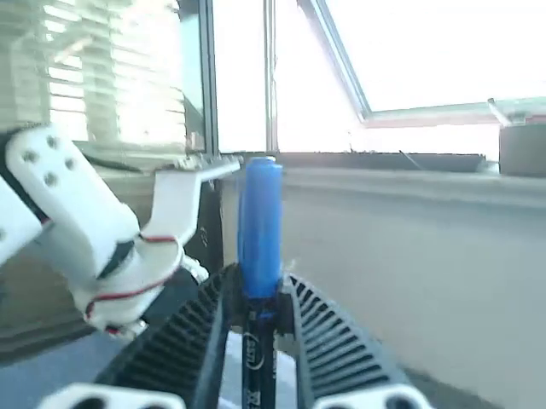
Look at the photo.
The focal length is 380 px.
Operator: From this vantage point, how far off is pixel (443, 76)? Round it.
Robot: Roughly 78 centimetres
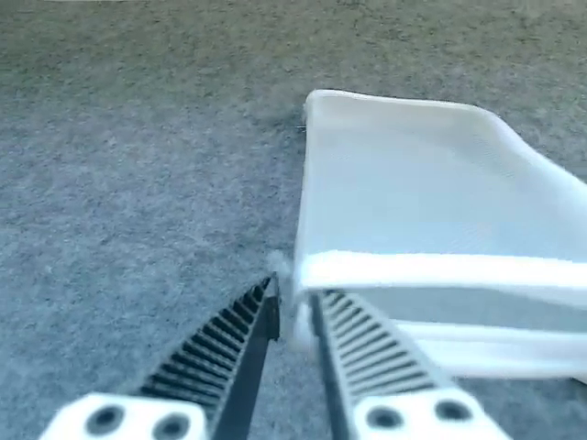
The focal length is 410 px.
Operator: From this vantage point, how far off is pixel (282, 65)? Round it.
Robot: Roughly 38 centimetres
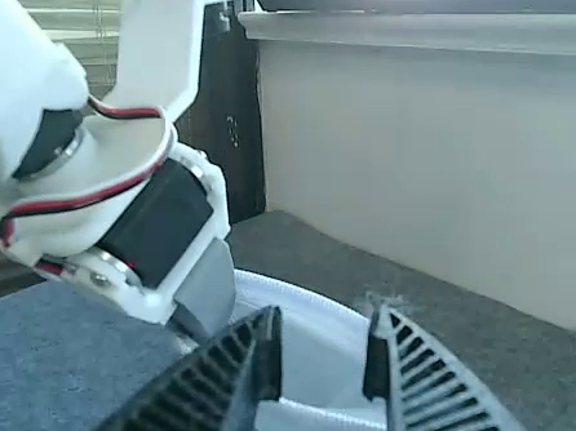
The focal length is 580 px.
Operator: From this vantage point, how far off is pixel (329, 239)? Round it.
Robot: Roughly 70 centimetres
